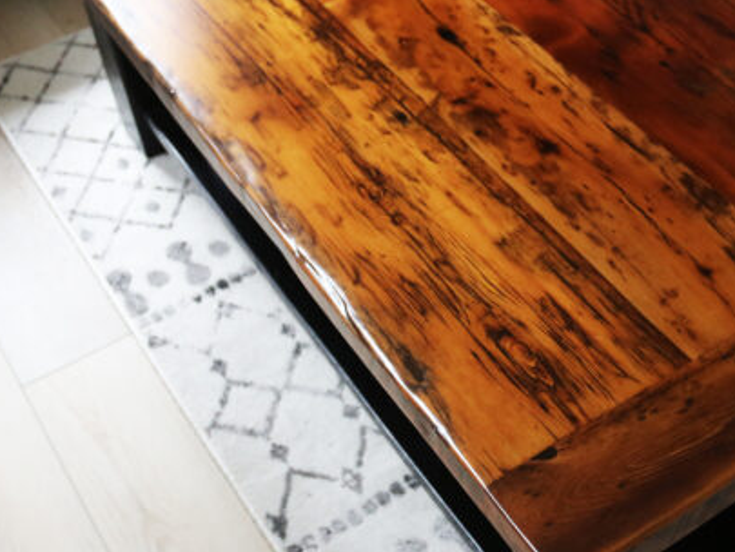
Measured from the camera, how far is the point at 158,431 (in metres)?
1.58

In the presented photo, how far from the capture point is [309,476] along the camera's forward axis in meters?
1.50

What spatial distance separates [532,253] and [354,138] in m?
0.25

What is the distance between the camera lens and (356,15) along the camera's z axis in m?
1.37

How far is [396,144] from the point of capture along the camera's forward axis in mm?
1213

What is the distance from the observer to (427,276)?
3.56ft

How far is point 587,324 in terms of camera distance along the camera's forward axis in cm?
103

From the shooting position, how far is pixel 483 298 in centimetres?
106

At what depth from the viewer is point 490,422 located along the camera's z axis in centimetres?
97

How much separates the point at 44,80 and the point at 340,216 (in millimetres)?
1161

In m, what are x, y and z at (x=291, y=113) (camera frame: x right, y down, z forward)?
(-0.08, -0.18, 1.26)

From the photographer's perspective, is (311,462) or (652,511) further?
(311,462)

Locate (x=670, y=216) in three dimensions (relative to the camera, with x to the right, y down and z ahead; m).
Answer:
(0.30, -0.06, 1.10)

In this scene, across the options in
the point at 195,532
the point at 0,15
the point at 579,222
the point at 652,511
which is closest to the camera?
the point at 652,511

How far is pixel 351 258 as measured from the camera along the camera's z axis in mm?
1111

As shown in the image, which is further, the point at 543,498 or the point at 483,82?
the point at 483,82

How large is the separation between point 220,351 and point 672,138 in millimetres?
756

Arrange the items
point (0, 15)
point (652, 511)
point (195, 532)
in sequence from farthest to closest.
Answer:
point (0, 15) > point (195, 532) > point (652, 511)

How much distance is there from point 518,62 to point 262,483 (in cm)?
63

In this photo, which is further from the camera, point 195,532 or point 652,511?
point 195,532

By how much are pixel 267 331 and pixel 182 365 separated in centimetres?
13

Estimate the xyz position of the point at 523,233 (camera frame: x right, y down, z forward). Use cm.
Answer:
(16, -4, 111)

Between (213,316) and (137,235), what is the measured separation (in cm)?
22
